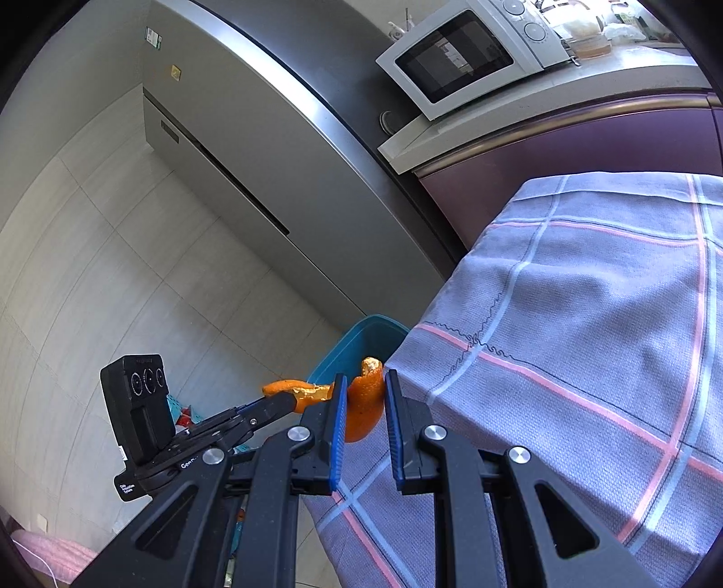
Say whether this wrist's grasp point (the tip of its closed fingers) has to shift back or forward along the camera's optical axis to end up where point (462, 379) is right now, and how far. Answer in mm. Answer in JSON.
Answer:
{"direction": "forward", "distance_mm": 59}

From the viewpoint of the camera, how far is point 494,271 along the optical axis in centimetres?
23.0

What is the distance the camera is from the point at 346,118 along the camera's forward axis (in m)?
0.55

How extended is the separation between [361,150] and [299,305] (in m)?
1.04

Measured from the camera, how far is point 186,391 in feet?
3.73

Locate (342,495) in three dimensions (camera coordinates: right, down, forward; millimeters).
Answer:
(-17, 144, 185)

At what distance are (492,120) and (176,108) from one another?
3.276ft

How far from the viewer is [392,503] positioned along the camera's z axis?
0.16m

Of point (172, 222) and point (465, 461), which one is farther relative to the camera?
point (172, 222)

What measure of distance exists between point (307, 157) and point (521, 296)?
60.3cm

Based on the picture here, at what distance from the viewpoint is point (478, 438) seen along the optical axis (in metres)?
0.15

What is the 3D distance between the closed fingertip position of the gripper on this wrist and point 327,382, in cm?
36.3

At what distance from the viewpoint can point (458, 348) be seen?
0.21 m

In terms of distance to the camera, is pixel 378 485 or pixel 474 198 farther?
pixel 474 198

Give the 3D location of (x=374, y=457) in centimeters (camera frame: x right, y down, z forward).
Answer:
(0.9, 11.2, 19.4)

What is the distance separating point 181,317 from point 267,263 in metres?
0.53

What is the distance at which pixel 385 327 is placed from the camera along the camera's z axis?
1.432 feet

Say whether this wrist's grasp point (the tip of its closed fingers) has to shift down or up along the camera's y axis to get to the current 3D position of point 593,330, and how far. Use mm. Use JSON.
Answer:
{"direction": "up", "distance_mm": 25}

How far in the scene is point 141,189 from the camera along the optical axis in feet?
3.19

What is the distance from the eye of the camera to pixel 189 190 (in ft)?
3.71

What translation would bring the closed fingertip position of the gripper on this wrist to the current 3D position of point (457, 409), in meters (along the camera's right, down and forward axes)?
(0.062, 0.028, 0.040)

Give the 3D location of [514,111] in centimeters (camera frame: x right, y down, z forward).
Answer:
(26.4, -35.3, 33.7)

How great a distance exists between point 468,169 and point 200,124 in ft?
2.77

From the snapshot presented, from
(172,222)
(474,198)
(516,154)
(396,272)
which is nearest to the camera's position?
(516,154)

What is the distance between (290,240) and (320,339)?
2.297ft

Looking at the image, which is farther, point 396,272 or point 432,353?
point 396,272

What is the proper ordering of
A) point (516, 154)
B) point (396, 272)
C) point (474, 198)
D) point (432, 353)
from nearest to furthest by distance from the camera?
point (432, 353) < point (516, 154) < point (474, 198) < point (396, 272)
